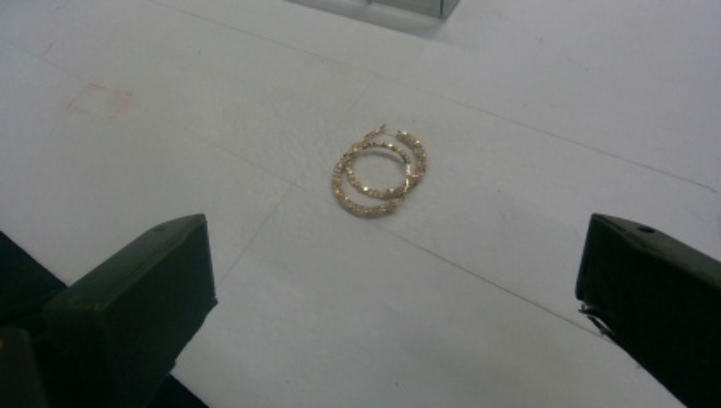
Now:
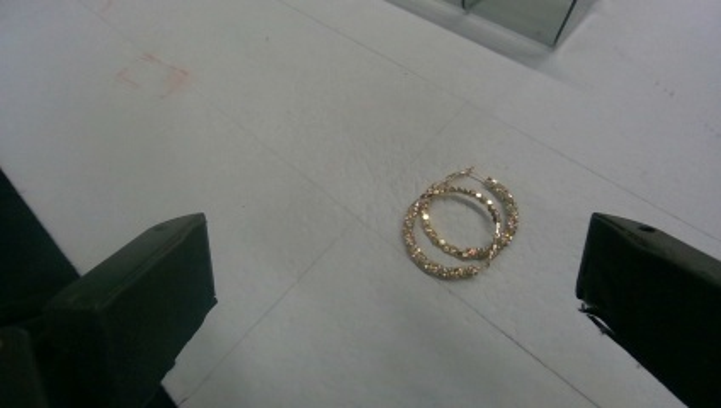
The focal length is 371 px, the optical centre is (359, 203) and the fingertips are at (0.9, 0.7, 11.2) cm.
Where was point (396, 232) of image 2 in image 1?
[327, 189]
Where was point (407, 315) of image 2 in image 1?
[343, 252]
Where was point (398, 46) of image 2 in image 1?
[313, 39]
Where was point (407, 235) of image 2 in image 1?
[336, 189]
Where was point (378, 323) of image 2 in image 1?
[320, 263]
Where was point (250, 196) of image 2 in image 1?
[201, 184]
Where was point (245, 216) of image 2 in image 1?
[198, 201]
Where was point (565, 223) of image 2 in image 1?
[466, 155]
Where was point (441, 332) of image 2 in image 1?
[373, 259]
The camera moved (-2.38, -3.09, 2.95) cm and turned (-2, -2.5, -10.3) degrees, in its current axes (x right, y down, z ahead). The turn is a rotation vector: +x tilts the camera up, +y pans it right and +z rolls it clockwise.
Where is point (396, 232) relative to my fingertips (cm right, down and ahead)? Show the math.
In image 1: (327, 189)
Lens distortion: small
Corrected for the turn = (327, 189) rotated by (2, 2.5, 10.3) degrees = (347, 172)
Parallax in y = 172 - 232 = -60 px
Pixels from centre = 172 - 203 = -31 px
Depth = (focal length * move down - pixels from centre * move ahead) / parallax = (371 * (-3.09) - (-31) * 2.95) / (-60) = (-1146.39 - (-91.45)) / (-60) = -1054.94 / (-60) = 17.6 cm
Right of the camera = (x - centre x) * depth / focal length = (396 - 359) * 17.6 / 371 = 1.8 cm
Down from the camera = (y - centre y) * depth / focal length = (232 - 203) * 17.6 / 371 = 1.4 cm
Offset = (right, down, depth) - fingertips = (1.8, 1.4, 17.6) - (0.9, 0.7, 11.2) = (0.9, 0.7, 6.4) cm
Between the fingers? no
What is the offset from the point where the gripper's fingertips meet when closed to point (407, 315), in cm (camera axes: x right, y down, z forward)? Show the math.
In image 1: (343, 252)
Lens distortion: small
Corrected for the turn = (343, 252) rotated by (2, 2.5, 10.3) degrees = (352, 237)
Parallax in y = 237 - 315 = -78 px
Pixels from centre = 237 - 203 = 34 px
Depth = (focal length * move down - pixels from centre * move ahead) / parallax = (371 * (-3.09) - 34 * 2.95) / (-78) = (-1146.39 - 100.3) / (-78) = -1246.69 / (-78) = 16.0 cm
Right of the camera = (x - centre x) * depth / focal length = (407 - 359) * 16.0 / 371 = 2.1 cm
Down from the camera = (y - centre y) * depth / focal length = (315 - 203) * 16.0 / 371 = 4.8 cm
Offset = (right, down, depth) - fingertips = (2.1, 4.8, 16.0) - (0.9, 0.7, 11.2) = (1.2, 4.1, 4.8) cm
Between the fingers? no
